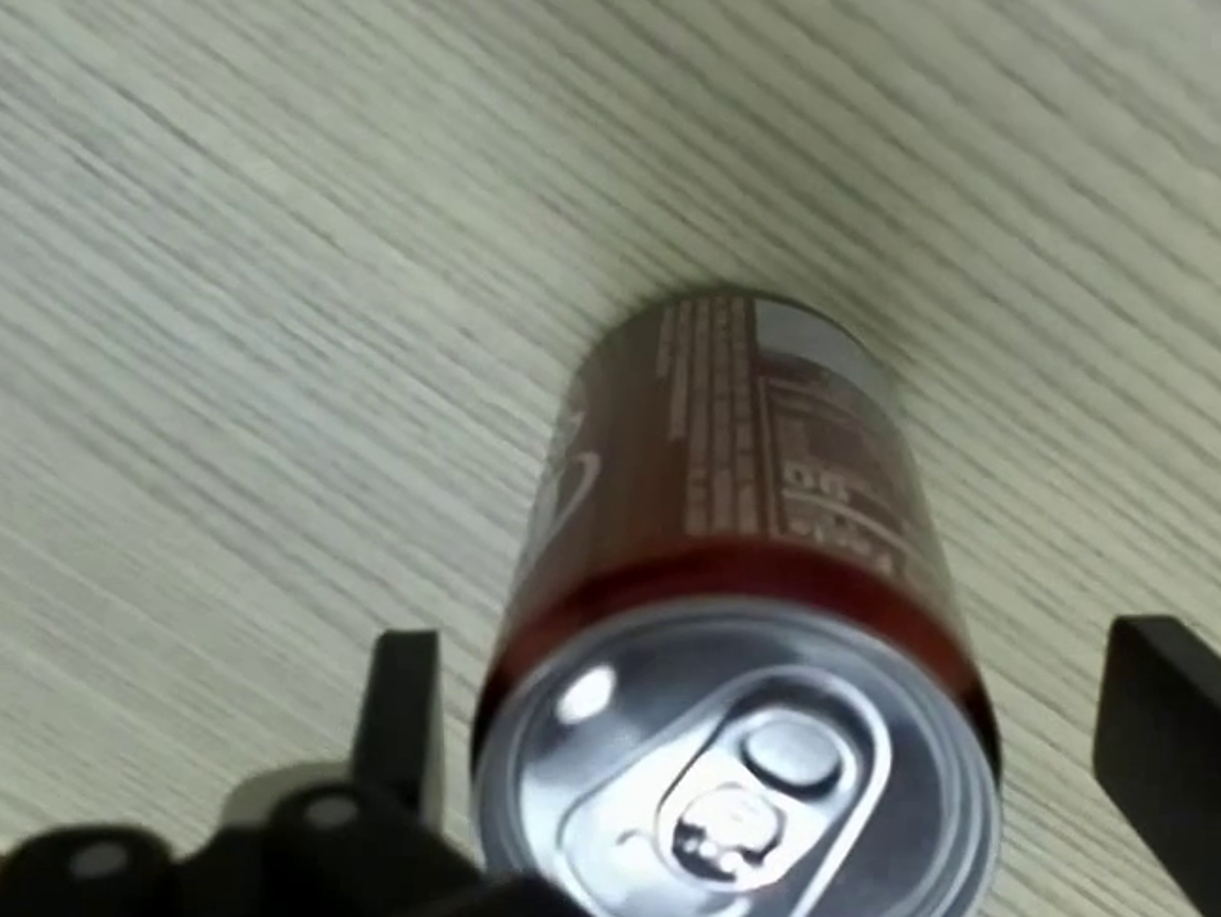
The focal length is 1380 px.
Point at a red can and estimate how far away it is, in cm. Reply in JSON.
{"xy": [738, 626], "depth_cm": 13.3}
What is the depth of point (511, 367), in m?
0.23
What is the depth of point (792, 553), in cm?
13.8
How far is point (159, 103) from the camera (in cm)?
22.2
